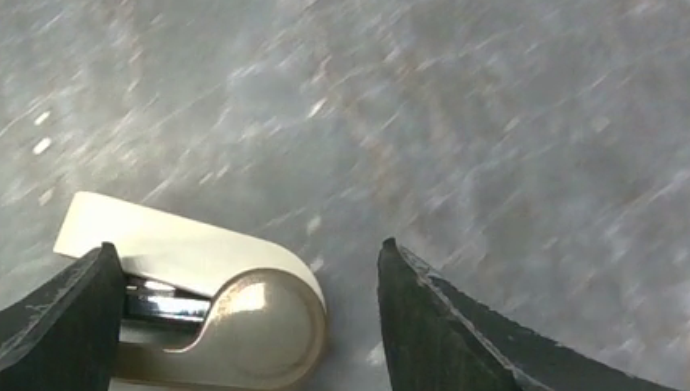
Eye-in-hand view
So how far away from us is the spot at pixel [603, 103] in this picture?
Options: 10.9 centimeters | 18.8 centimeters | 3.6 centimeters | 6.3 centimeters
18.8 centimeters

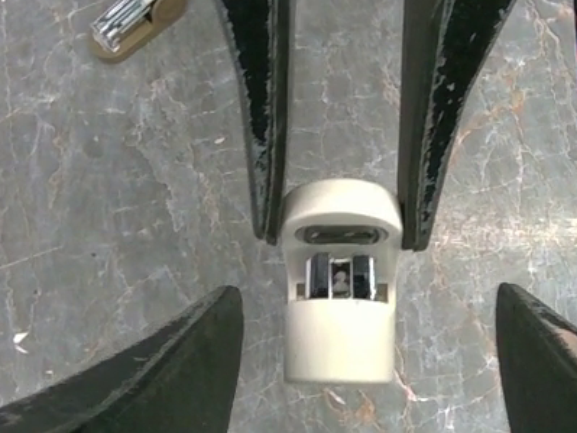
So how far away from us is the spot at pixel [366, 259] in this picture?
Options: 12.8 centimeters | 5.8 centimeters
12.8 centimeters

